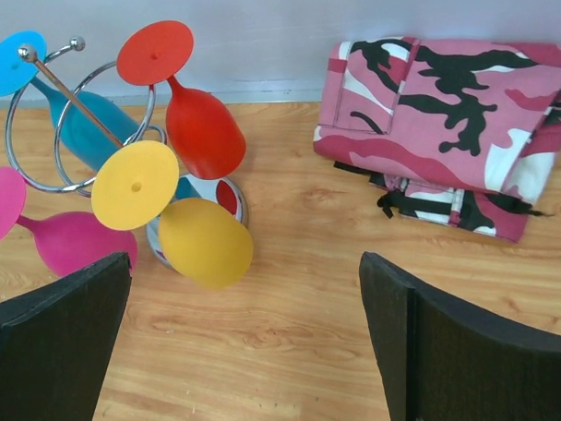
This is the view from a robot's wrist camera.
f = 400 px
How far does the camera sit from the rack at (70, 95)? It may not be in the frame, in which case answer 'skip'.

0.326 meters

